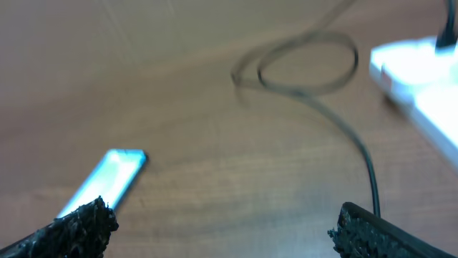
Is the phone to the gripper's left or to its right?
left
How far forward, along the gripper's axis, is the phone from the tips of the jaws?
around 0.176 meters
